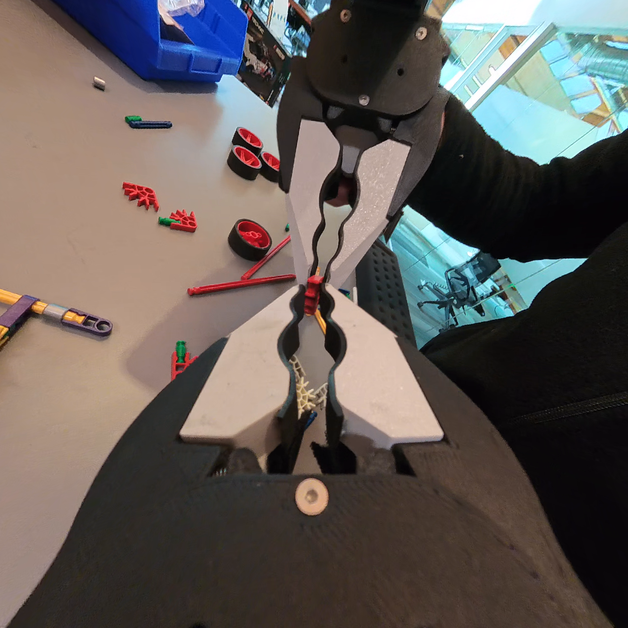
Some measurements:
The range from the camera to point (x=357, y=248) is 6 inches.
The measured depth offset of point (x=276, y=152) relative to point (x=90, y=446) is 13 inches.
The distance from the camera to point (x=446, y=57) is 5 inches.
